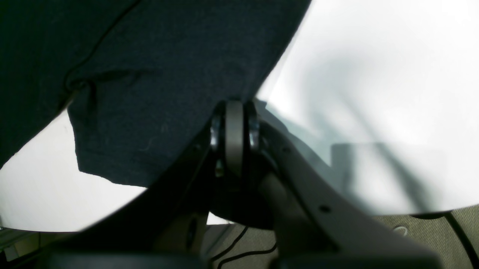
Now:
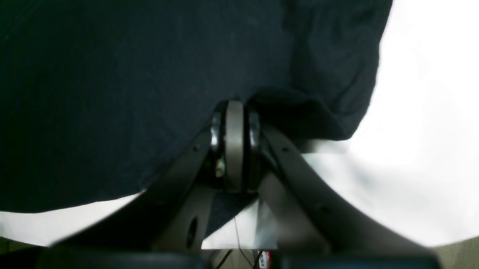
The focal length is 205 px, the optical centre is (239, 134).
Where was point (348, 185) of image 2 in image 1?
[392, 109]
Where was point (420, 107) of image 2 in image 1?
out of view
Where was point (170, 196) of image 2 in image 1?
on the gripper
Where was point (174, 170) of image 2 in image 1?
on the gripper
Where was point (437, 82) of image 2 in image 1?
out of view
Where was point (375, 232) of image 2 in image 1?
on the gripper
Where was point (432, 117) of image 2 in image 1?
out of view
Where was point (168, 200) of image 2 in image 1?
on the gripper
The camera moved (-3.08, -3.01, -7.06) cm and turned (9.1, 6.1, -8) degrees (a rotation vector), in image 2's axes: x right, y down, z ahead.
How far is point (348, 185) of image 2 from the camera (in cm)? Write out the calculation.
In image 1: (392, 109)
Lens distortion: small
Without the rotation = (392, 109) rotated by (-9.1, -6.1, 8) degrees = (360, 161)
Shift in y = 161 - 185 = -24 px
Pixels from centre = 161 - 134 = 27 px
Depth = (focal length × move down - pixels from centre × move ahead) / shift = (205 × (-3.01) - 27 × (-7.06)) / (-24) = (-617.05 - (-190.62)) / (-24) = -426.43 / (-24) = 17.8 cm
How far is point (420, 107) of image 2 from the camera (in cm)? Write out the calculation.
In image 1: out of view, so can't triangulate
Depth ≈ 16.2 cm
